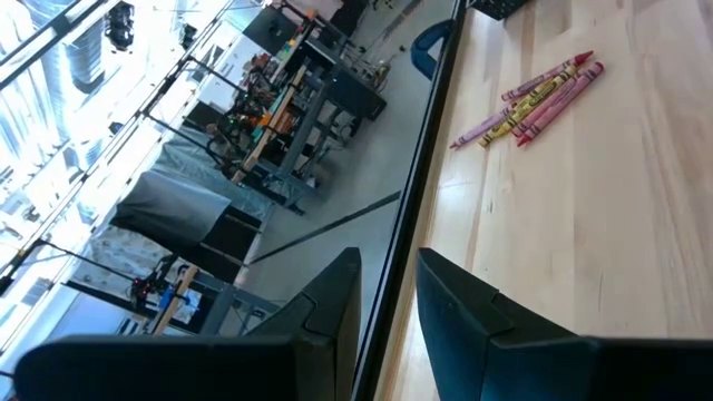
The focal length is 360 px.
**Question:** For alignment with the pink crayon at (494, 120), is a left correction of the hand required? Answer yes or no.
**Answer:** No

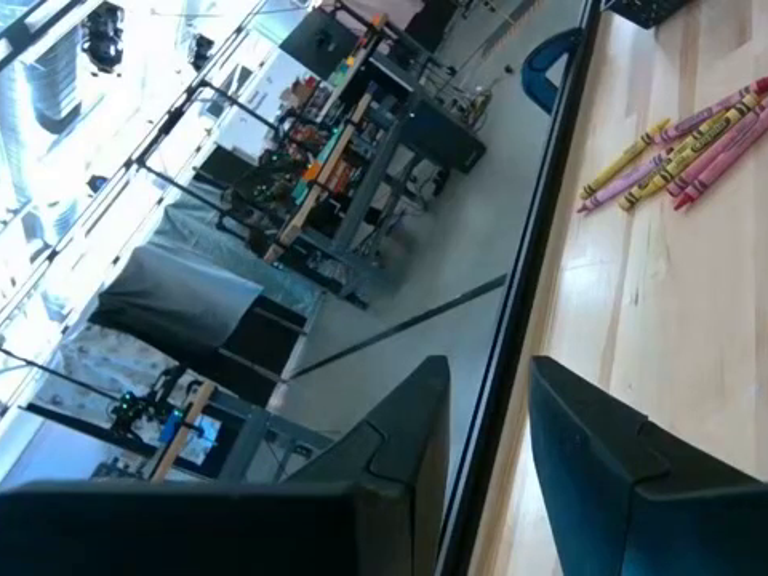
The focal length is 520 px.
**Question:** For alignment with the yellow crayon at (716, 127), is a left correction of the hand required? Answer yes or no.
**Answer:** No

